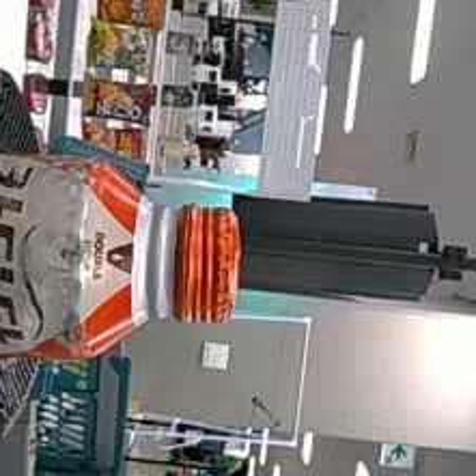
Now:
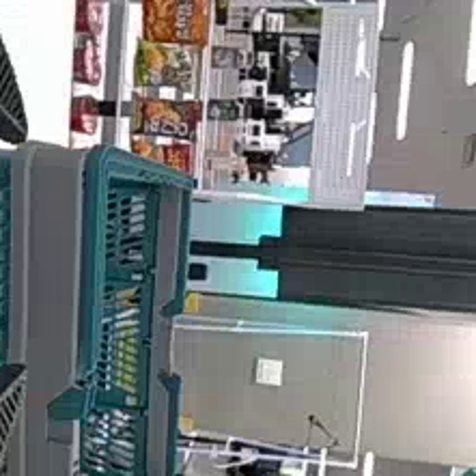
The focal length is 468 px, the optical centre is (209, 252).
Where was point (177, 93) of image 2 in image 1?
[131, 76]
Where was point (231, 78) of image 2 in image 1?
[186, 64]
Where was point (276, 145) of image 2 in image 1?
[228, 131]
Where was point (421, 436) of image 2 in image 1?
[356, 415]
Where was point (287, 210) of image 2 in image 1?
[237, 198]
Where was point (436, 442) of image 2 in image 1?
[368, 421]
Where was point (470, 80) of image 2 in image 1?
[414, 78]
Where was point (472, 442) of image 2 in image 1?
[400, 420]
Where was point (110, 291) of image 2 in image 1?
hidden
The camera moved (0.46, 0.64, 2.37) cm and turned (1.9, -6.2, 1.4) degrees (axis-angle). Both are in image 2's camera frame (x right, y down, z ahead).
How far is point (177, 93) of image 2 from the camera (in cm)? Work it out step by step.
Same point in image 1: (131, 76)
Lens distortion: small
Without the rotation = (131, 76) rotated by (-1.9, 6.2, -1.4) degrees = (179, 97)
Disparity in y = 97 - 93 = 4 px, too small to triangulate
Depth: about 169.4 cm
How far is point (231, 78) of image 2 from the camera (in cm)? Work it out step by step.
Same point in image 1: (186, 64)
Lens distortion: small
Without the rotation = (186, 64) rotated by (-1.9, 6.2, -1.4) degrees = (232, 82)
Disparity in y = 82 - 78 = 4 px, too small to triangulate
Depth: about 151.4 cm
